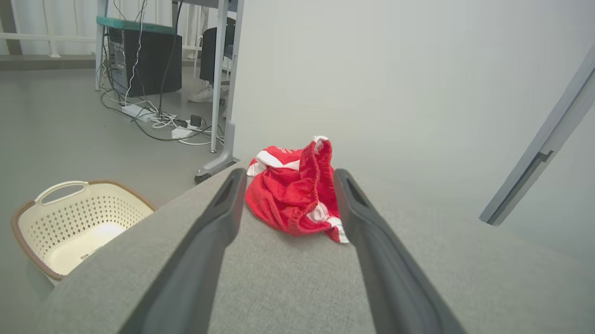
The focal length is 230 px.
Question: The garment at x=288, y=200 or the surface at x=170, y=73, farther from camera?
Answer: The surface at x=170, y=73 is further.

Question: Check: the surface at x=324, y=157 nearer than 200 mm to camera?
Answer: no

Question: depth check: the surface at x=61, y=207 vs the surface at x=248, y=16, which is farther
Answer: Probably the surface at x=248, y=16.

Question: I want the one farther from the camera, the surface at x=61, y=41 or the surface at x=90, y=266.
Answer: The surface at x=61, y=41 sits farther back.

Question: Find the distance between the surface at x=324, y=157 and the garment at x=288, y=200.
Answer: Roughly 78 mm in a straight line.

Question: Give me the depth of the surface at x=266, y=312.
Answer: Roughly 219 mm from the viewpoint.

